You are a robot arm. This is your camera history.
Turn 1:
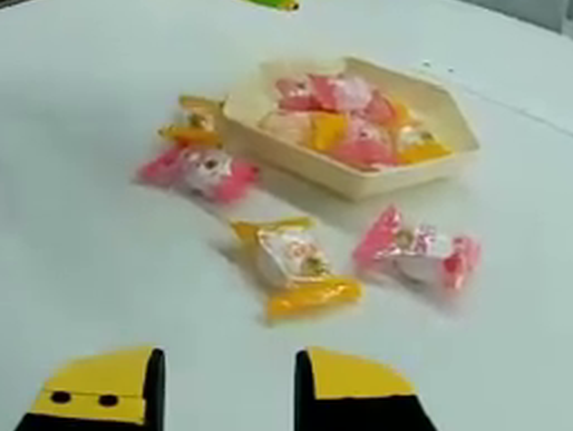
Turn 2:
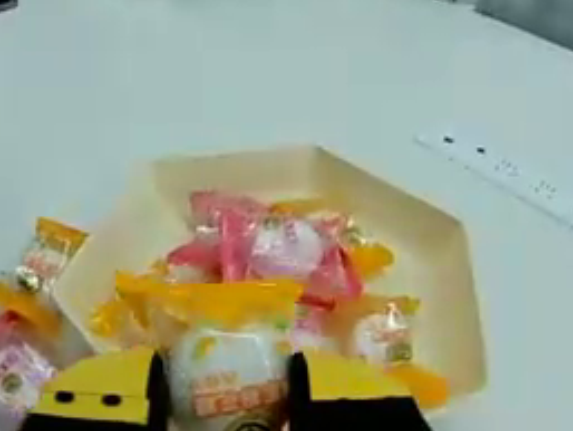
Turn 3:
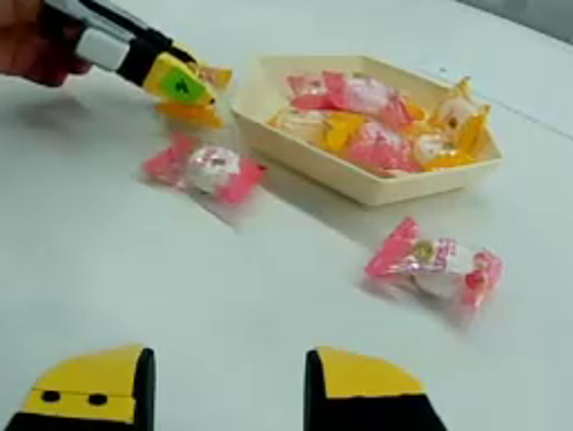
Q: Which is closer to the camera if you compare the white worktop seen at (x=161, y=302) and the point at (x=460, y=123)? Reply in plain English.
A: Looks like the white worktop seen at (x=161, y=302).
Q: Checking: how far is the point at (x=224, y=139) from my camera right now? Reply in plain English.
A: I'd estimate 339 mm.
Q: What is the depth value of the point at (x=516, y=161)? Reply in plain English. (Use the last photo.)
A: The depth is 381 mm.
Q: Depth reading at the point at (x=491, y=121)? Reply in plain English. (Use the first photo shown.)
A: The depth is 458 mm.
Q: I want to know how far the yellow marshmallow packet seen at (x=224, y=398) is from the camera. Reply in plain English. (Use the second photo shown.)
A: About 102 mm from the camera.
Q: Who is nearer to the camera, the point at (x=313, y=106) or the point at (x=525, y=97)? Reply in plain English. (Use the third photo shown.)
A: Closer: the point at (x=313, y=106)
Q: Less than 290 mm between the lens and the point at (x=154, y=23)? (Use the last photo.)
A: nope
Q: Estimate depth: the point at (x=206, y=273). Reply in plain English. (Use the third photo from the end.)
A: 250 mm or so.
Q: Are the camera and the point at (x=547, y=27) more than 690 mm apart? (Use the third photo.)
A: yep
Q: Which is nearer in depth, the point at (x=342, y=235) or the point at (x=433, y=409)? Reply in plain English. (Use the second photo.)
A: The point at (x=433, y=409), it seems.
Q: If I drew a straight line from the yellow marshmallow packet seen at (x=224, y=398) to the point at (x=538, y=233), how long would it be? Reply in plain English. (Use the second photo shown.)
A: approx 298 mm
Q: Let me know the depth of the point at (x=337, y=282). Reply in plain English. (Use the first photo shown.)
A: Its depth is about 242 mm.
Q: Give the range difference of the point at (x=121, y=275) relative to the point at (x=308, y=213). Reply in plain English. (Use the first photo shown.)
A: -66 mm, approximately.
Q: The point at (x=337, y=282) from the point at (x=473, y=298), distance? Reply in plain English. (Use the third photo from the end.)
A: Straight line: 85 mm.
